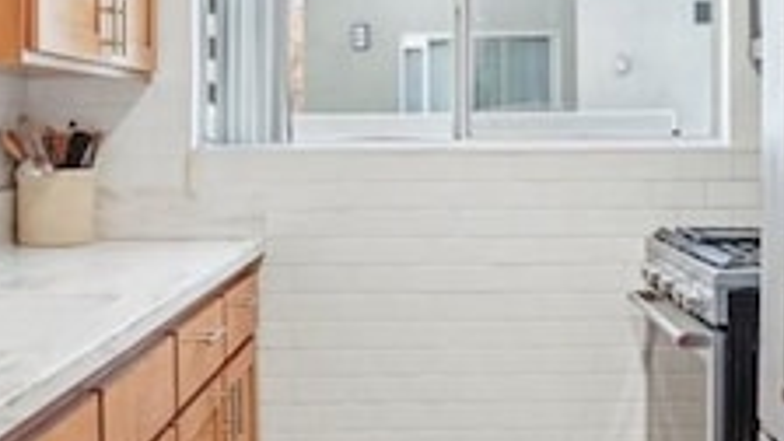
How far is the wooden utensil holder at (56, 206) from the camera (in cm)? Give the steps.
Edges: (14, 206), (98, 206)
Physical size ≈ 23.0 cm
Size in pixels = 98 - 14 = 84 px
Focal length ≈ 1160 px
Depth = focal length * physical size / size in pixels = 1160 * 23.0 / 84 = 317.6 cm
